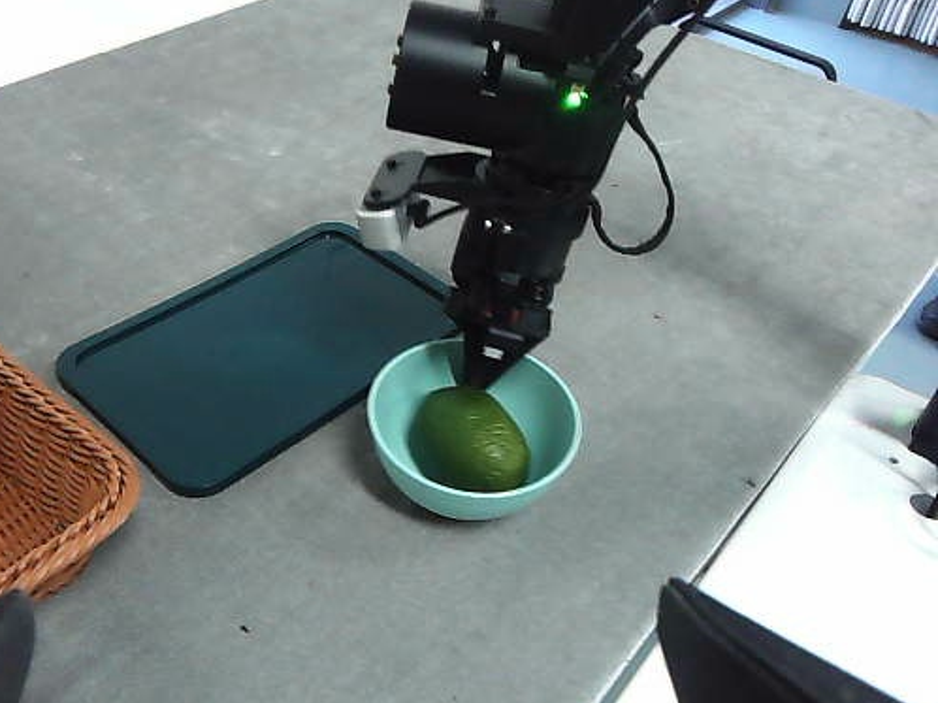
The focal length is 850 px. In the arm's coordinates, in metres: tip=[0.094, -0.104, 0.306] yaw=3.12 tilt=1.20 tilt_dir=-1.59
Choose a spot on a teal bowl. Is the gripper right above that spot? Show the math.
Teal bowl: pixel (547, 474)
Going straight down, the gripper lands: below the image
Error right in the image ≈ 0.111 m
Error up in the image ≈ 0.261 m
Image right, in the arm's axes = (cos(yaw), sin(yaw)) = (cos(3.12), sin(3.12)) = (-1.000, 0.022)
Image up, in the arm's axes = (-sin(yaw), cos(yaw)) = (-0.022, -1.000)
Move = error right × image right + error up × image up = 0.111 × (-1.000, 0.022) + 0.261 × (-0.022, -1.000) = (-0.117, -0.259) m
New position = tip + move = (0.094, -0.104) + (-0.117, -0.259) = (-0.023, -0.363) m
Distance to move = √((-0.117)² + (-0.259)²) = 0.284 m
Lined up (within 0.02 m)? 0.284 ≥ 0.02, so no
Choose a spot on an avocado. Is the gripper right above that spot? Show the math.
Avocado: pixel (469, 438)
Going straight down, the gripper lands: below the image
Error right in the image ≈ 0.069 m
Error up in the image ≈ 0.277 m
Image right, in the arm's axes = (cos(yaw), sin(yaw)) = (cos(3.12), sin(3.12)) = (-1.000, 0.022)
Image up, in the arm's axes = (-sin(yaw), cos(yaw)) = (-0.022, -1.000)
Move = error right × image right + error up × image up = 0.069 × (-1.000, 0.022) + 0.277 × (-0.022, -1.000) = (-0.075, -0.275) m
New position = tip + move = (0.094, -0.104) + (-0.075, -0.275) = (0.019, -0.379) m
Distance to move = √((-0.075)² + (-0.275)²) = 0.285 m
Lined up (within 0.02 m)? 0.285 ≥ 0.02, so no
